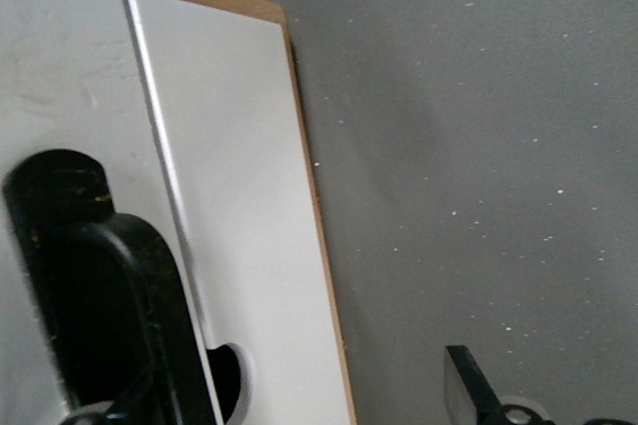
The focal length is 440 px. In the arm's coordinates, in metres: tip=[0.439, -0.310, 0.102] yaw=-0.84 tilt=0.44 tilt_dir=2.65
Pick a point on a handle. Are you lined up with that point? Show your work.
Handle: at (116, 319)
Going straight down, the gripper lands at: (406, 269)
Gap right in the picture ≈ -0.045 m
Gap up in the picture ≈ 0.036 m, ignoring height (the point only appears below the landing spot because of the viewpoint)
Picture right, in the arm's axes = (cos(yaw), sin(yaw)) = (cos(-0.84), sin(-0.84)) = (0.667, -0.745)
Picture up, in the arm's axes = (-sin(yaw), cos(yaw)) = (0.745, 0.667)
Move = gap right * picture right + gap up * picture up = -0.045 * (0.667, -0.745) + 0.036 * (0.745, 0.667) = (-0.003, 0.058) m
Target = tip + move = (0.439, -0.310) + (-0.003, 0.058) = (0.436, -0.252) m
Length of the move = sqrt((-0.003)^2 + 0.058^2) = 0.058 m
Lined up (within 0.02 m)? 0.058 >= 0.02, so no
